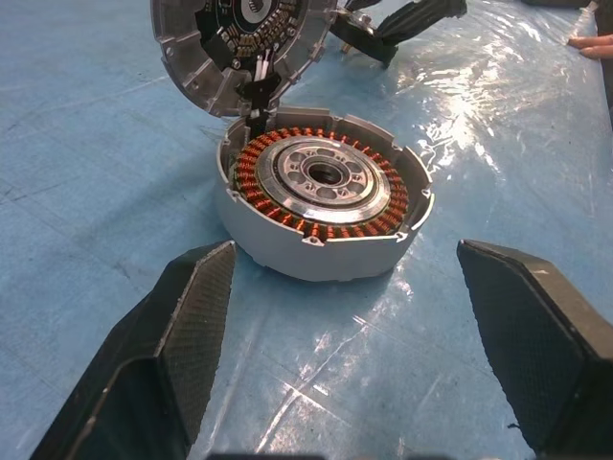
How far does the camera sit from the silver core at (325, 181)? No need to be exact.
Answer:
17 cm
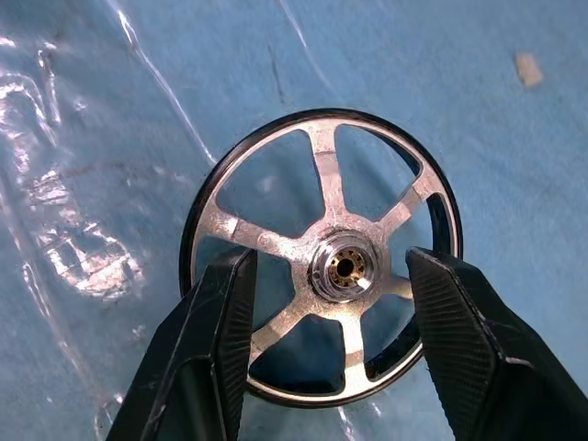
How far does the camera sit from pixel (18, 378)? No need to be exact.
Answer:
9 cm
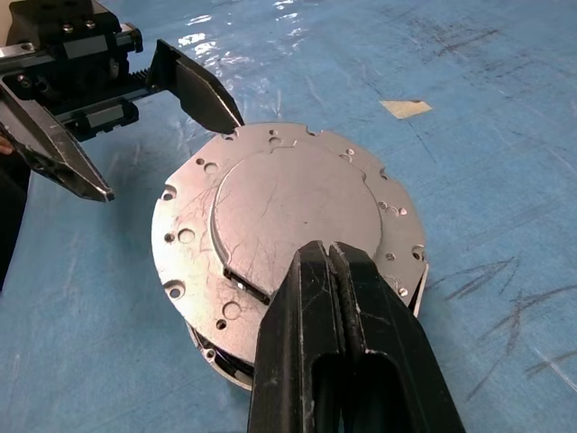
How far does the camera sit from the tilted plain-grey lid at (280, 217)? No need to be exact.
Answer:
11 cm
